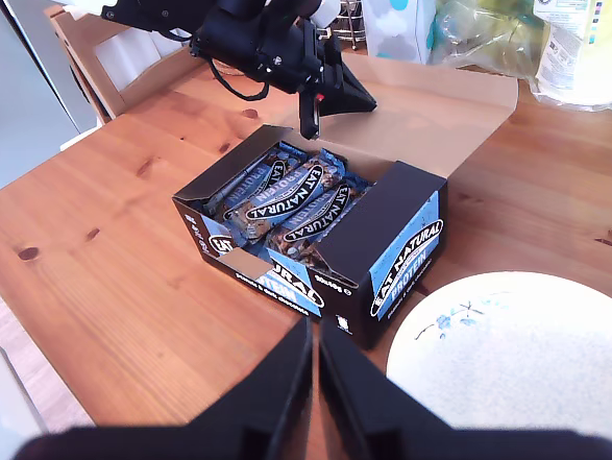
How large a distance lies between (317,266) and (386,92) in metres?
0.28

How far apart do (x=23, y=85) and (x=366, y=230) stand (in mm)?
2021

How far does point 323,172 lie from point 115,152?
17.33 inches

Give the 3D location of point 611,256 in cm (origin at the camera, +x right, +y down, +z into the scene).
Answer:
(27.2, 2.3, 42.1)

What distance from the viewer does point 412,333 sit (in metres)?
0.37

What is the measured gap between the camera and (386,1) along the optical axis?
66.4cm

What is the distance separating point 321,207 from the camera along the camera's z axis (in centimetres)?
45.0

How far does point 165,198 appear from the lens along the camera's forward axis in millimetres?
638

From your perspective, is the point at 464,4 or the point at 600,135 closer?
the point at 600,135

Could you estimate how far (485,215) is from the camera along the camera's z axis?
19.19 inches

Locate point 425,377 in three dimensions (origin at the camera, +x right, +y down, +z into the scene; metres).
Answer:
(0.092, 0.113, 0.363)

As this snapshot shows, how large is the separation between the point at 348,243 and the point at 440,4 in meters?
0.45

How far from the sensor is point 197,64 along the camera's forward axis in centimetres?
95.4

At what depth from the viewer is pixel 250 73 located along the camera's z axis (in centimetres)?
44.9

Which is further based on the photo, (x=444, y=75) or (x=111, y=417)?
(x=444, y=75)

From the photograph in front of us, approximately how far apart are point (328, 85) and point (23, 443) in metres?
0.42

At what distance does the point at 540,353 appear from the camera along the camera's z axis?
360 mm

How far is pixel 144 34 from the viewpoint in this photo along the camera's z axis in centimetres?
89.2

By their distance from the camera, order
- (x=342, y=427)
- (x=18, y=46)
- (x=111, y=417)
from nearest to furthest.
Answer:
(x=342, y=427)
(x=111, y=417)
(x=18, y=46)

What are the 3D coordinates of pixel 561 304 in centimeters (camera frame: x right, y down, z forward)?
(20.0, 5.8, 37.1)

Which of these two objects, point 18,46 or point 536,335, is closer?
point 536,335

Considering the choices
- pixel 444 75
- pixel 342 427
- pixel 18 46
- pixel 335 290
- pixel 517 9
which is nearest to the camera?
pixel 342 427

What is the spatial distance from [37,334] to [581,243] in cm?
55.2
